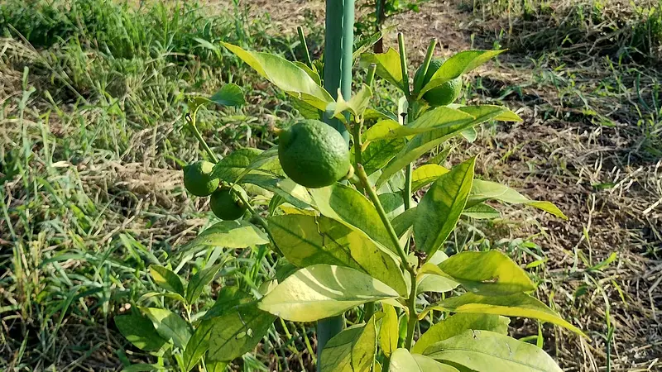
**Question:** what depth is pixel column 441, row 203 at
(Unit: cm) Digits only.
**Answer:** 64.8

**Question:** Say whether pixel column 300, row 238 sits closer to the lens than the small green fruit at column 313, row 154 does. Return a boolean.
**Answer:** False

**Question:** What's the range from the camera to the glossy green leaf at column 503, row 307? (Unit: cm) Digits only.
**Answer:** 62.1

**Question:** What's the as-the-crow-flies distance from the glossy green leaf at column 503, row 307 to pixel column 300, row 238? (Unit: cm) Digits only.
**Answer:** 15.0

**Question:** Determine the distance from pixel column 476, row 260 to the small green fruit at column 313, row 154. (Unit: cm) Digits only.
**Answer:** 14.2

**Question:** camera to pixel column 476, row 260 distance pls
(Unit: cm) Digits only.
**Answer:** 60.7

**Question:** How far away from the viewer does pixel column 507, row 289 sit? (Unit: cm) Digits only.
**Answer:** 58.3

